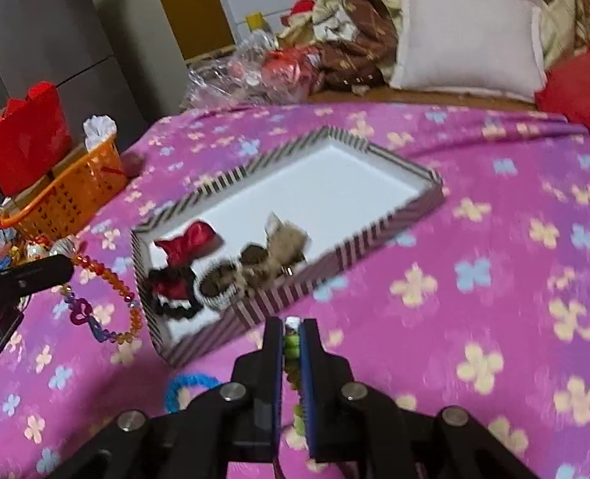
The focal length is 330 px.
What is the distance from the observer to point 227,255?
14.37 inches

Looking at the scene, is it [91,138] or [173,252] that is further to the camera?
[91,138]

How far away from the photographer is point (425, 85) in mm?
692

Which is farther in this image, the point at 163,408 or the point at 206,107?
the point at 206,107

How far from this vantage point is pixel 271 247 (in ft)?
1.033

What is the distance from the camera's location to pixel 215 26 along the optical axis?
112.2 centimetres

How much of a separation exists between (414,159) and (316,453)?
416mm

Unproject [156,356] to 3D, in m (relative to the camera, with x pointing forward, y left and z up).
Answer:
(0.285, 0.135, -0.115)

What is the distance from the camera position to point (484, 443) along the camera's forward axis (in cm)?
5.4

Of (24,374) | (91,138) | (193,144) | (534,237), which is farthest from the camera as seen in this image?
(193,144)

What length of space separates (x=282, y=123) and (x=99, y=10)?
1690 mm

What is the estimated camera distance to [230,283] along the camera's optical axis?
0.299 m

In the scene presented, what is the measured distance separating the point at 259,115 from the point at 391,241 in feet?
1.762

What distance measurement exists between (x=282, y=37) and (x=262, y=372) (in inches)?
41.95

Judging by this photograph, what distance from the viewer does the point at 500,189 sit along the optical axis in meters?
0.331

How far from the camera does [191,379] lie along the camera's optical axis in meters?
0.251

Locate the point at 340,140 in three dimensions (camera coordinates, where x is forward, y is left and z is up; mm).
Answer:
(463, -67, 146)

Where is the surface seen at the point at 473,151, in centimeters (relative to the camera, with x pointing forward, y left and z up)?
(39.9, -25.2, 12.4)

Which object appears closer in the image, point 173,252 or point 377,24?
point 173,252

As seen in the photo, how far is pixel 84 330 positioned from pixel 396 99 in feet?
2.560

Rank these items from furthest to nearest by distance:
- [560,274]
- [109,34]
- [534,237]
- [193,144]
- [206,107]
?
[109,34] → [206,107] → [193,144] → [534,237] → [560,274]

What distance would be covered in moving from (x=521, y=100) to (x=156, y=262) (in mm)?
800

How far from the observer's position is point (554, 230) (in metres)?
0.263
